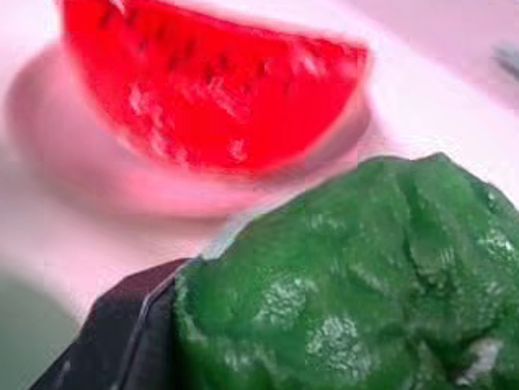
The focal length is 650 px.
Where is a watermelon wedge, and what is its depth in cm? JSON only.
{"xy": [204, 92], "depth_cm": 32.6}
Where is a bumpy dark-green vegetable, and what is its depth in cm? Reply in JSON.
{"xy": [379, 345], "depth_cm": 7.0}
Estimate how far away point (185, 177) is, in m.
0.337
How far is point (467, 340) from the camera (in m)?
0.072
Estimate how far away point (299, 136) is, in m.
0.339
